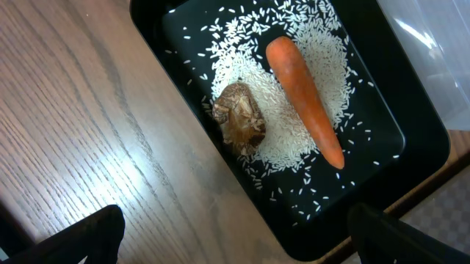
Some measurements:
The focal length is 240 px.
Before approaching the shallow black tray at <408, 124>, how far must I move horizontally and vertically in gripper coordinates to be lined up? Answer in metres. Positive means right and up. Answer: [0.179, -0.029]
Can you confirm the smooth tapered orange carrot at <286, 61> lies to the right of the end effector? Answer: Yes.
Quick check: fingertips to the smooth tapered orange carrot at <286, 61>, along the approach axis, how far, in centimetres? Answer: 14.5
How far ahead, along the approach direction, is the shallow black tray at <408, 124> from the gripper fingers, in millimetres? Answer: 155
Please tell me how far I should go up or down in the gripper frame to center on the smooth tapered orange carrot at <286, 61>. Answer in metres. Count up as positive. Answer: 0.036
